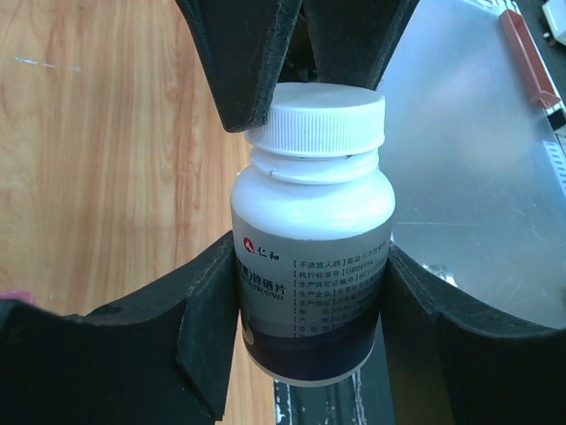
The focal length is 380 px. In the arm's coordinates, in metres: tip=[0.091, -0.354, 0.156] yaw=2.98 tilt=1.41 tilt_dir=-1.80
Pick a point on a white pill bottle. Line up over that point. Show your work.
White pill bottle: at (314, 201)
Where the gripper would land: (311, 242)
Offset right in the picture ≈ -0.021 m
Offset up in the picture ≈ -0.012 m (as if seen from straight overhead; perspective puts the point's pixel above the landing spot)
Picture right, in the arm's axes = (cos(yaw), sin(yaw)) = (cos(2.98), sin(2.98)) = (-0.987, 0.161)
Picture up, in the arm's axes = (-sin(yaw), cos(yaw)) = (-0.161, -0.987)
Move = offset right * picture right + offset up * picture up = -0.021 * (-0.987, 0.161) + (-0.012) * (-0.161, -0.987) = (0.023, 0.008) m
New position = tip + move = (0.091, -0.354) + (0.023, 0.008) = (0.114, -0.346) m
Distance to move = sqrt(0.023^2 + 0.008^2) = 0.024 m
Lined up to begin with (within 0.02 m)? 0.024 >= 0.02, so no
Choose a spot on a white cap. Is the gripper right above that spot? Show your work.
White cap: at (319, 119)
Where the gripper would land: (311, 242)
Offset right in the picture ≈ -0.027 m (as if seen from straight overhead; perspective puts the point's pixel right of the landing spot)
Offset up in the picture ≈ 0.002 m
Picture right, in the arm's axes = (cos(yaw), sin(yaw)) = (cos(2.98), sin(2.98)) = (-0.987, 0.161)
Picture up, in the arm's axes = (-sin(yaw), cos(yaw)) = (-0.161, -0.987)
Move = offset right * picture right + offset up * picture up = -0.027 * (-0.987, 0.161) + 0.002 * (-0.161, -0.987) = (0.026, -0.006) m
New position = tip + move = (0.091, -0.354) + (0.026, -0.006) = (0.117, -0.360) m
Distance to move = sqrt(0.026^2 + (-0.006)^2) = 0.027 m
Lined up (within 0.02 m)? 0.027 >= 0.02, so no
